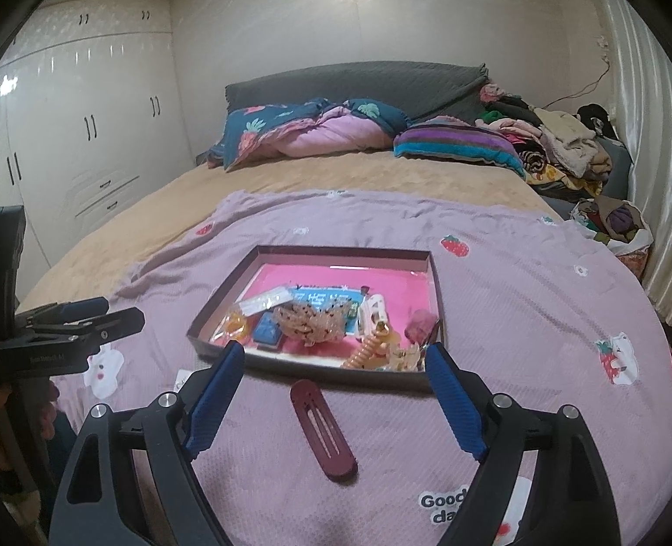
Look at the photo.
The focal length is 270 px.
Query: I want the one farther from the camera, the spot at (x=254, y=308) or the spot at (x=202, y=136).
Result: The spot at (x=202, y=136).
Query: I want the one farther from the camera, the spot at (x=469, y=354) or the spot at (x=454, y=116).
Result: The spot at (x=454, y=116).
Query: I want the one farther from the camera, the spot at (x=511, y=103) or the spot at (x=486, y=241).
Result: The spot at (x=511, y=103).
Query: Roughly how far is the spot at (x=506, y=402) from the spot at (x=469, y=354) in the actual scene in cm? A rough figure will do. Say it as you would aloud.
Result: Twenty-four centimetres.
Query: Along the viewing direction, how far away is the spot at (x=506, y=402) in cm? A rough figure will do. Say it as you would aloud.
Result: Seven centimetres.
